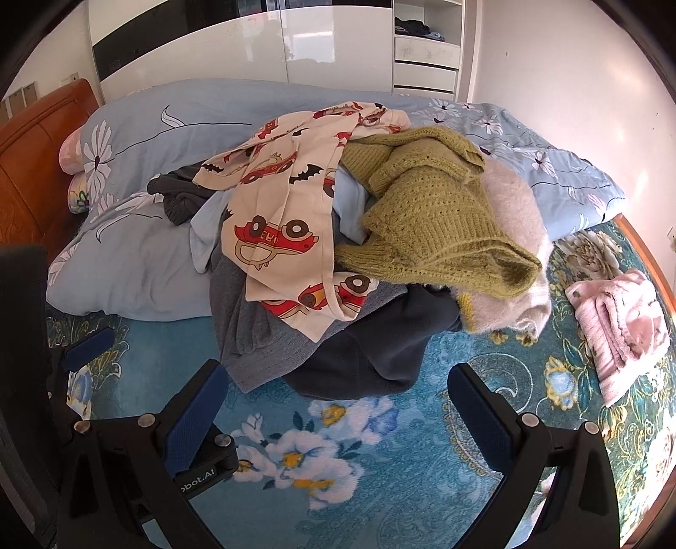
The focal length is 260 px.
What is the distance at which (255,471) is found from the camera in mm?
244

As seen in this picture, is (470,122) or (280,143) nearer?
(280,143)

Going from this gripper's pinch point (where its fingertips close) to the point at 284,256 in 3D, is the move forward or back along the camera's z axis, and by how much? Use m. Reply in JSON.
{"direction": "forward", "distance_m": 0.122}

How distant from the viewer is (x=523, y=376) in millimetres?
280

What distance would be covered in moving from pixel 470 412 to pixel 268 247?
0.230 meters

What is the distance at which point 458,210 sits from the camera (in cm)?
23.5

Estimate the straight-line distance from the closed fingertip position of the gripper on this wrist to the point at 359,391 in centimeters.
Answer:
16.8

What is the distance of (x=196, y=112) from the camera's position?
1.598ft

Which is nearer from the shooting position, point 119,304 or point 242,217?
point 242,217

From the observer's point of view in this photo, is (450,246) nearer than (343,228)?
Yes

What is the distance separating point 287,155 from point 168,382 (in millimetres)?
365

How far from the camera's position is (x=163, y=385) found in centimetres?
30.5

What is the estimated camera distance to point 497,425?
6.4cm

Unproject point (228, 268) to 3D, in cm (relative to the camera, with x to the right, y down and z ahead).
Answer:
(-12.6, -2.4, 28.3)

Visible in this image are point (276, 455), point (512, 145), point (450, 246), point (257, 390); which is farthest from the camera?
point (512, 145)

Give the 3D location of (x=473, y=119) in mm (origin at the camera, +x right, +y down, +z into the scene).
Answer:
(569, -705, 791)

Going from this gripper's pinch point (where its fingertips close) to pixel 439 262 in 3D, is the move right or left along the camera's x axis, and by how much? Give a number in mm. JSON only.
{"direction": "right", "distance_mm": 96}

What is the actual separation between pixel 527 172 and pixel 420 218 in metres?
0.548

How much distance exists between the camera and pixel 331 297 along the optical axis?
0.224m

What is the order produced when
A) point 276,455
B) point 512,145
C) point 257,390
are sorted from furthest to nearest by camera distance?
1. point 512,145
2. point 257,390
3. point 276,455

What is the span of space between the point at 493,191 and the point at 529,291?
161 mm

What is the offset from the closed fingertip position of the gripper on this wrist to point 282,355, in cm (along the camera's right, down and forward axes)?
(-5.9, 3.4, 13.4)

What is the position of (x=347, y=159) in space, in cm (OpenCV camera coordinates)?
(1.4, -16.2, 29.4)

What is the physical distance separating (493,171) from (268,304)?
394 mm

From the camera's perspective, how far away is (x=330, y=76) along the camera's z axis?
1.073 metres

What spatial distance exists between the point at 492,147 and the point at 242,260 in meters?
0.732

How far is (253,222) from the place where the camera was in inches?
10.60
